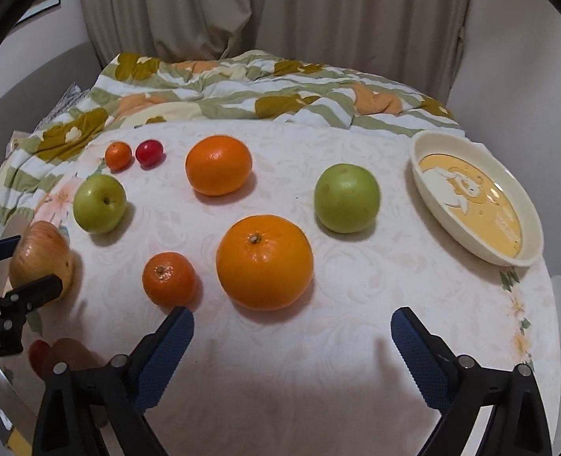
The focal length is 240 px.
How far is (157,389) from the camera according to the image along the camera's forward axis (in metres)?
0.067

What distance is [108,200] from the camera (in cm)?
16.7

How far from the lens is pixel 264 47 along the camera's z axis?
106.0 cm

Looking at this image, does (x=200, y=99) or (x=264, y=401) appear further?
(x=200, y=99)

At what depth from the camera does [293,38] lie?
1034 mm

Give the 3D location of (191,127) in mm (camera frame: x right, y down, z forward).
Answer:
(-118, -134, 288)

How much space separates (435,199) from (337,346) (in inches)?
5.48

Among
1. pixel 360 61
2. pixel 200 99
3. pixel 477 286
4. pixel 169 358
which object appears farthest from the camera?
pixel 360 61

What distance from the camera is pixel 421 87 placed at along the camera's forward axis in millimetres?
1077

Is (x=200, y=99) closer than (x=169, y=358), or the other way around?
(x=169, y=358)

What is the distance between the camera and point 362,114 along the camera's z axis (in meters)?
0.705

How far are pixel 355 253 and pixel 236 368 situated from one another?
0.118 meters

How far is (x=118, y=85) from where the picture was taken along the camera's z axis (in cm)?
73.5

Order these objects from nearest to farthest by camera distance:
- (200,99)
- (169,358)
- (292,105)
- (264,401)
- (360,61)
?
(169,358) → (264,401) → (292,105) → (200,99) → (360,61)

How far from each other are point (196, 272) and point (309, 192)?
11.8 cm

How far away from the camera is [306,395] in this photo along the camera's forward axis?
118 mm

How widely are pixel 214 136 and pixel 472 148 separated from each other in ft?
1.063

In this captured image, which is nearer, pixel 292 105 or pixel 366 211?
pixel 366 211

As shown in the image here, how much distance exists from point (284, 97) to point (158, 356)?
2.425ft

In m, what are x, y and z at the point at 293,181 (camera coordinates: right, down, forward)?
(0.012, -0.044, 0.223)

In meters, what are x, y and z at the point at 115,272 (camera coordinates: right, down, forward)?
(-0.137, 0.034, 0.163)

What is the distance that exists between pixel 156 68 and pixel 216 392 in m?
1.101

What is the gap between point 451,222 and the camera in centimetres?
16.2
